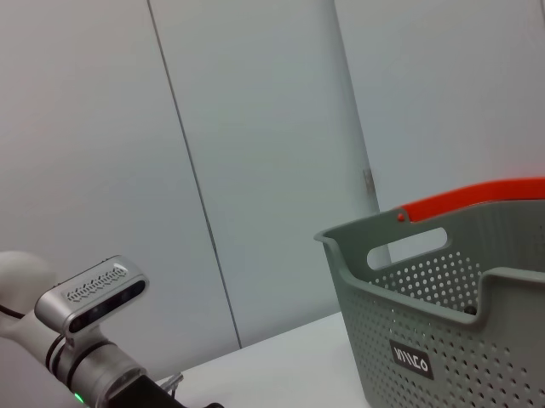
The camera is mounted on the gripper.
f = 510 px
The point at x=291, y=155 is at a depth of 887 millimetres.
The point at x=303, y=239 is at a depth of 901 millimetres.
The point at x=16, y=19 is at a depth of 749 millimetres.
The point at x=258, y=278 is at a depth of 879 millimetres.
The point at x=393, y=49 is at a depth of 778 millimetres.
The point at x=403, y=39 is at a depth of 756 millimetres.
